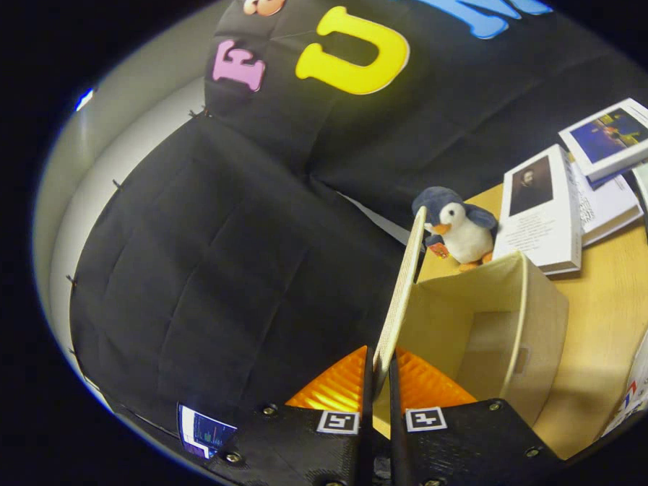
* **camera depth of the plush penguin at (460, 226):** 0.388 m
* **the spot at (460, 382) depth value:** 0.291 m
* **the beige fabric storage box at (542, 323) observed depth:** 0.150 m
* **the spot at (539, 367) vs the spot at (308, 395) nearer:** the spot at (308, 395)
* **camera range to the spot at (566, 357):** 0.146 m
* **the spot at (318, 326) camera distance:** 0.949 m
